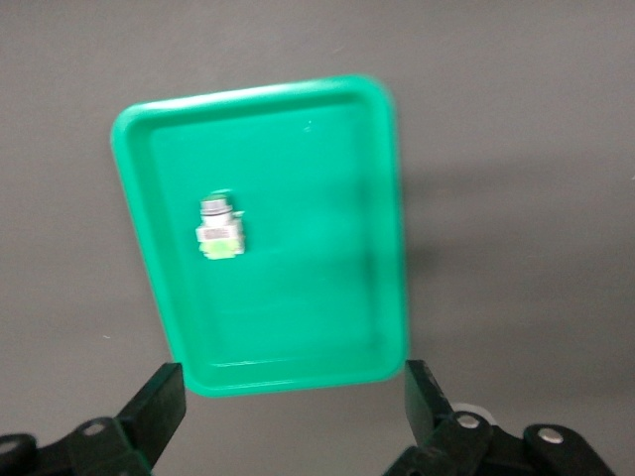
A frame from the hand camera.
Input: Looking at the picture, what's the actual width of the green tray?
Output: 265 mm
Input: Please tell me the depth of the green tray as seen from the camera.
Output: 449 mm
